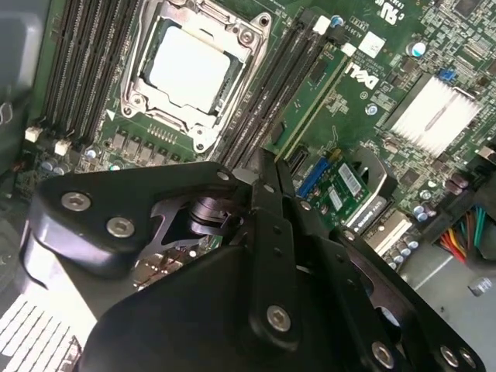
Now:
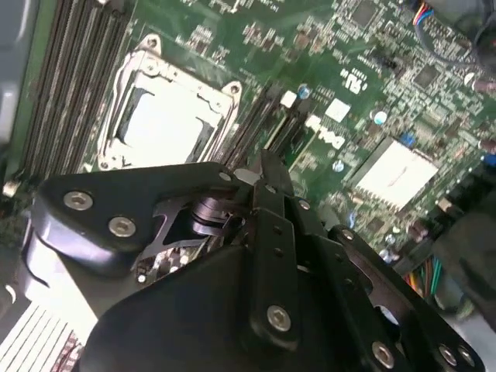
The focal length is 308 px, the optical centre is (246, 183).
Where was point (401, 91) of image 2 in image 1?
[440, 21]
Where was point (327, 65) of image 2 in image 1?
out of view
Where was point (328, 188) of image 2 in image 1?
[359, 136]
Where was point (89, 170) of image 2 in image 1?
[112, 116]
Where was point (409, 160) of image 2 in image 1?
[448, 100]
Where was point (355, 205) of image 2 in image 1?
[388, 155]
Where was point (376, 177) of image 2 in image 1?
[411, 120]
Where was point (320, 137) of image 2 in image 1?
[352, 76]
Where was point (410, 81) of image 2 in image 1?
[451, 9]
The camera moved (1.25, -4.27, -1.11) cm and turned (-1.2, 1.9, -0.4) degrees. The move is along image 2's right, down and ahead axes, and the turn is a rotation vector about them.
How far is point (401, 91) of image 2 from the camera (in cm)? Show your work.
Match in image 1: (440, 21)
Lens distortion: small
Without the rotation = (440, 21) rotated by (1.2, -1.9, 0.4) degrees = (429, 17)
Shift in y = 17 - 91 = -74 px
Pixels from centre = 17 - 183 = -166 px
Depth = (focal length · move down - pixels from centre · move ahead) / shift = (308 · (-4.27) - (-166) · (-1.11)) / (-74) = (-1315.16 - 184.26) / (-74) = -1499.42 / (-74) = 20.3 cm
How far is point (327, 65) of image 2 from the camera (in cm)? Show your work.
Match in image 1: out of view, so can't triangulate
Depth by eye ≈ 19.0 cm
